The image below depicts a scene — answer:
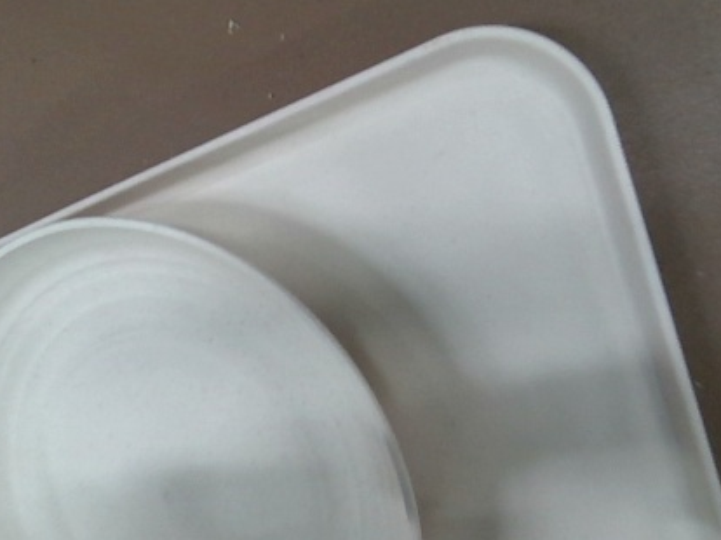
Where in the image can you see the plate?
(161, 478)

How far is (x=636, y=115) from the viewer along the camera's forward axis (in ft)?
0.587

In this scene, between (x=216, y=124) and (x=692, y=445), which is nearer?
(x=692, y=445)

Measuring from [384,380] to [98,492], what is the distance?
0.409 ft

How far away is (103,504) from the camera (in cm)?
24.6

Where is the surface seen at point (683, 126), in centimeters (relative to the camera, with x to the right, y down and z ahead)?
(8.2, -3.6, 17.6)

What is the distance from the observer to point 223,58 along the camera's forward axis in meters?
0.218

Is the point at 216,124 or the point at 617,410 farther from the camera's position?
the point at 216,124

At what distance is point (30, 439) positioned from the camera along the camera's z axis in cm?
25.3

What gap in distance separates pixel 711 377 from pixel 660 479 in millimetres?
31

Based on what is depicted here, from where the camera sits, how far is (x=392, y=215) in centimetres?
19.9

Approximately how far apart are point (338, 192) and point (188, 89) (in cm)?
6.4

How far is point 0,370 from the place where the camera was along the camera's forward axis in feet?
0.811

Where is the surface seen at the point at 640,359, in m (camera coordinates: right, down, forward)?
(0.075, 0.024, 0.180)

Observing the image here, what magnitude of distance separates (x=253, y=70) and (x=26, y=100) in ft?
0.305

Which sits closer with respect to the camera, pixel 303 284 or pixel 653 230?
pixel 653 230

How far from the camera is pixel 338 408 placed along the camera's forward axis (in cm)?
21.0

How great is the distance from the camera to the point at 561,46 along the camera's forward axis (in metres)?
0.183
